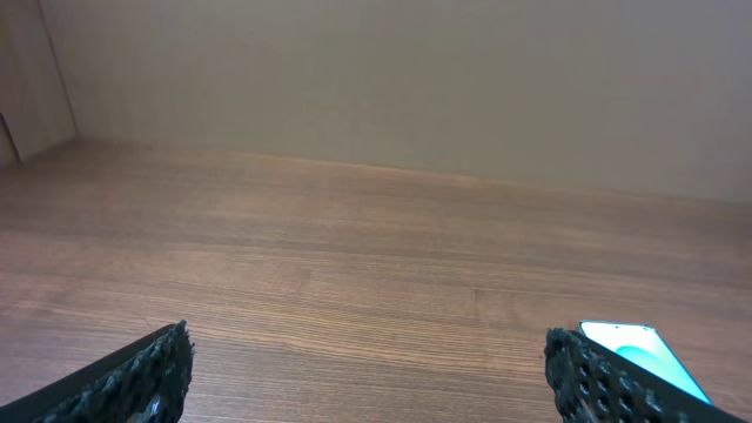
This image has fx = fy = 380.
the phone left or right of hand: right
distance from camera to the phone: 33cm
